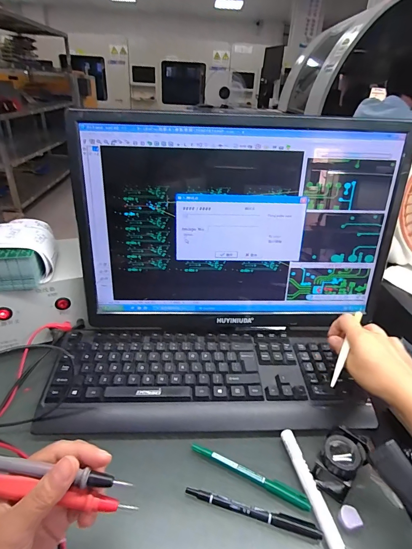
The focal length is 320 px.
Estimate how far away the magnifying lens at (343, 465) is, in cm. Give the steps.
Edge pixels: (356, 435), (321, 491)
True span: about 7.2 cm
Span in the image = sqrt((356 - 321)^2 + (491 - 435)^2) = 66 px
Distance = focal length * true span / span in the image = 320 * 7.2 / 66 = 34.9 cm
